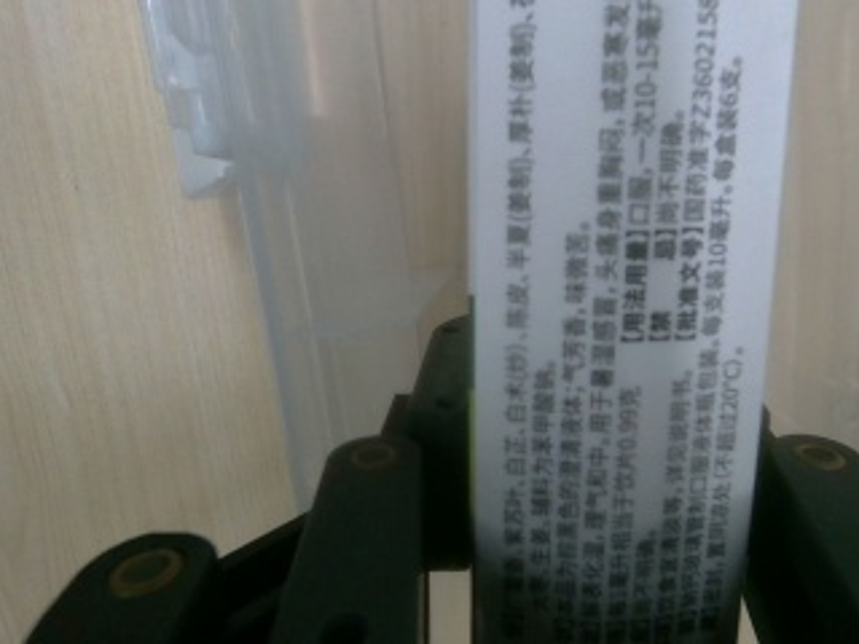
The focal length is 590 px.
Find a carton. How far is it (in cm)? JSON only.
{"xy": [629, 309], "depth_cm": 6.2}
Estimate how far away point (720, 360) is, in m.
0.06
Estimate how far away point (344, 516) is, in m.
0.06
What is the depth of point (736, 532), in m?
0.07
